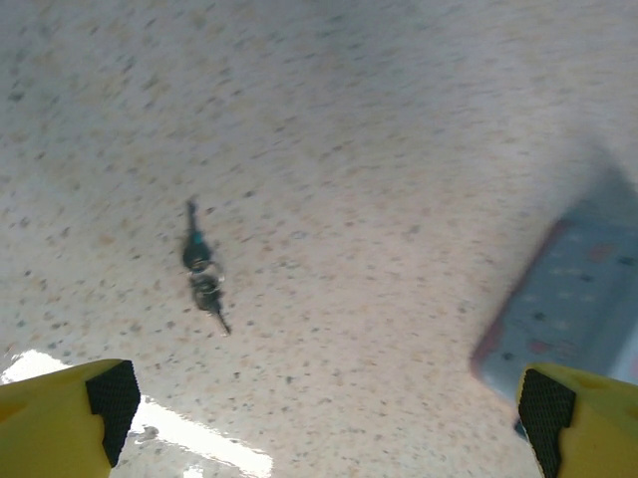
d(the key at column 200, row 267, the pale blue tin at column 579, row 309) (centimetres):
20.6
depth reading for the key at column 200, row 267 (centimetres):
17.4
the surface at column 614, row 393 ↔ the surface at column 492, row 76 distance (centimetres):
19.9
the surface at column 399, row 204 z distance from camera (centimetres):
21.0
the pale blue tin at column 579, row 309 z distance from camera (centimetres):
21.6
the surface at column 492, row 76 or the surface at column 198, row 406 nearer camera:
surface at column 198, row 406
